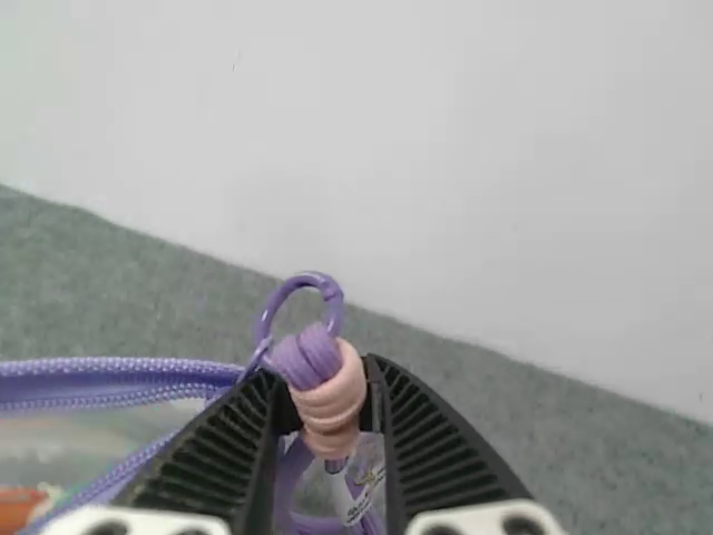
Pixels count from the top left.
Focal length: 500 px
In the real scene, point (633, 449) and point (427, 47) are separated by 373 mm, point to point.
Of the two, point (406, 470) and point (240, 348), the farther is point (240, 348).
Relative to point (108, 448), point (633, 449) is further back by 117 mm.
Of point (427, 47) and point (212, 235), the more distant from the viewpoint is point (212, 235).
